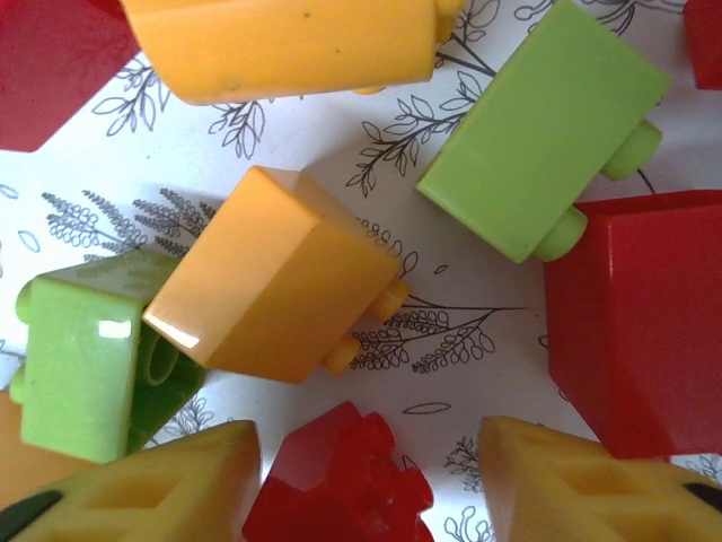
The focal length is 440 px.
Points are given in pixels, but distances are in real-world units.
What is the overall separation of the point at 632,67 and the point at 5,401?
0.457ft

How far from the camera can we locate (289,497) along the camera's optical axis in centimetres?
8.1

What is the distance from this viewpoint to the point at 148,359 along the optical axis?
7.7 cm

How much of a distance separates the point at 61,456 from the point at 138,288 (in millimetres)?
49

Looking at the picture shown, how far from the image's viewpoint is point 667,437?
66 mm

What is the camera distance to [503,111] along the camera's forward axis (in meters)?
0.06

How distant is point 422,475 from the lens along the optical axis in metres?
0.10

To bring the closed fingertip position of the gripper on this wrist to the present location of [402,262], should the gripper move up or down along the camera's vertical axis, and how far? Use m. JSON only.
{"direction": "up", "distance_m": 0.037}

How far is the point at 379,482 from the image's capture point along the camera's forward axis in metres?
0.09

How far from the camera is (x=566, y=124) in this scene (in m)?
0.06

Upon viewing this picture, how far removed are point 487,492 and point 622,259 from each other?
0.180 feet

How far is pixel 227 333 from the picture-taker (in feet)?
0.23

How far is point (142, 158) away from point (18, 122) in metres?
0.02

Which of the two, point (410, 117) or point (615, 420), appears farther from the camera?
point (410, 117)

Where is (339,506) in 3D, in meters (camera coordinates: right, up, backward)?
(-0.005, -0.042, -0.078)

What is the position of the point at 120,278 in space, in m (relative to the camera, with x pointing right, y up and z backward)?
(-0.045, -0.001, -0.080)

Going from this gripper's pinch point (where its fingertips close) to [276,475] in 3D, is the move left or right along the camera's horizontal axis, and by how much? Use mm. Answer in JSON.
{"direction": "left", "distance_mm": 19}

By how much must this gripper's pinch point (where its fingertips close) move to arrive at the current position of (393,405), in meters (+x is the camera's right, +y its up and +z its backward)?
(0.006, 0.004, -0.010)

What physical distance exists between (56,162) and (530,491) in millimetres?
117

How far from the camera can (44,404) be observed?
0.08 m

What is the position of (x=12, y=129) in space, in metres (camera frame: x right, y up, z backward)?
(-0.069, 0.028, -0.086)

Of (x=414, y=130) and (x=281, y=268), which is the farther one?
(x=414, y=130)

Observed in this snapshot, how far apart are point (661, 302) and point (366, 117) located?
0.06 metres

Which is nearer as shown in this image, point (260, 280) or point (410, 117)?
point (260, 280)

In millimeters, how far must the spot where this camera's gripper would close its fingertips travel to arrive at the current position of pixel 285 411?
24
